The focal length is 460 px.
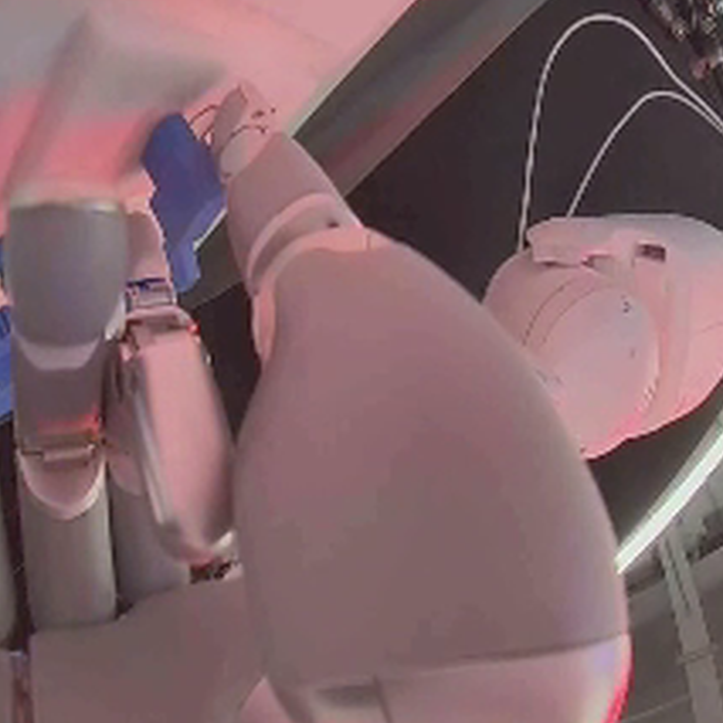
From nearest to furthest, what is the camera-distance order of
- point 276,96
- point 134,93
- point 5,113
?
point 5,113
point 134,93
point 276,96

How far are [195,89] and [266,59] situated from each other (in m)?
0.032

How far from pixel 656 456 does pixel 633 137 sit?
2.660 feet

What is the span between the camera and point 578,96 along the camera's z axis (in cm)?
58.0

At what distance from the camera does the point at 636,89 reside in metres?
0.576

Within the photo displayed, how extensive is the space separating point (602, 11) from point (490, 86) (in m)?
0.202

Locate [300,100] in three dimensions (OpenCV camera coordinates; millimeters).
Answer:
(-25, -92, 187)

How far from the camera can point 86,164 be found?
100 mm

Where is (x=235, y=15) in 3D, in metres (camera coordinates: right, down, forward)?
(-0.032, -0.076, 0.107)

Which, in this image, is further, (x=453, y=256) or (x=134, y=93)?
(x=453, y=256)

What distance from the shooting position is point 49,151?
85mm

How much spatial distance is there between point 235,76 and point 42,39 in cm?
6.9

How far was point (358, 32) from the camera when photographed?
17.4 centimetres

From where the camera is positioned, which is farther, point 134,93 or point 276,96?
point 276,96

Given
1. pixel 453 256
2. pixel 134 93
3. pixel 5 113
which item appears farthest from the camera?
pixel 453 256

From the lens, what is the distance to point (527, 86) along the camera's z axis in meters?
0.576

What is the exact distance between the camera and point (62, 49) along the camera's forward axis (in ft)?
0.234

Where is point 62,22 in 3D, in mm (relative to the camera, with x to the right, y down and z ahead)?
(-57, -53, 66)

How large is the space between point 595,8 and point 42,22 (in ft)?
2.344

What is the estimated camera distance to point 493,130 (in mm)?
597

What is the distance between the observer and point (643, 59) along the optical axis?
1.843 ft

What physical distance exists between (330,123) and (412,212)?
37.8cm

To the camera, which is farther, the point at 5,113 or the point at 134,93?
the point at 134,93
